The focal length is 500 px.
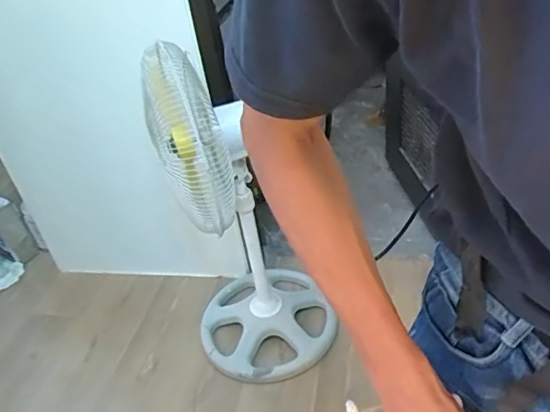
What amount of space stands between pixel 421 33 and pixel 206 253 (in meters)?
1.54

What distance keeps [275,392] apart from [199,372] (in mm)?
231

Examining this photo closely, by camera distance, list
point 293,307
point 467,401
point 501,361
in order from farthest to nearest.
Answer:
point 293,307 > point 467,401 > point 501,361

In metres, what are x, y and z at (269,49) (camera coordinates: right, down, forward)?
(-0.003, -0.097, 0.309)

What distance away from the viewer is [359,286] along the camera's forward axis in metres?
0.40

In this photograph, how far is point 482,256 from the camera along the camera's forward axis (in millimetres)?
351

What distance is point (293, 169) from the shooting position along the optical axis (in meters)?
0.40

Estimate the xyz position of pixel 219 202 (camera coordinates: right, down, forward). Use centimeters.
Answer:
(-11.4, -0.7, 104.3)

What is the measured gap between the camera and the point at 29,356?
149.3cm

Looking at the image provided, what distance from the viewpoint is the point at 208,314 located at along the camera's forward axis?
154.1cm

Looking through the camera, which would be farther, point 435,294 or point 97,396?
point 97,396

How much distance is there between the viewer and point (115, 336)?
5.004ft

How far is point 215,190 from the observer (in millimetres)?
1028

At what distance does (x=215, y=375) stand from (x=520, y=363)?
3.790 feet

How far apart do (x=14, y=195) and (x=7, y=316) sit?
38.6cm

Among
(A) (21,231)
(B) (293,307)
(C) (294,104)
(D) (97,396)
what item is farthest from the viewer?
(A) (21,231)

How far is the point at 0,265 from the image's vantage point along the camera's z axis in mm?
1709

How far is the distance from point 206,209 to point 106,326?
2.378 ft

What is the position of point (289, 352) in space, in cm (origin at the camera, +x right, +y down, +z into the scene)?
(4.2, 41.9, 142.7)

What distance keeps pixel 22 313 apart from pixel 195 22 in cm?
108.8

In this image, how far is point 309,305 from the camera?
152.9 centimetres

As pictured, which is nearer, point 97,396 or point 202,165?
point 202,165
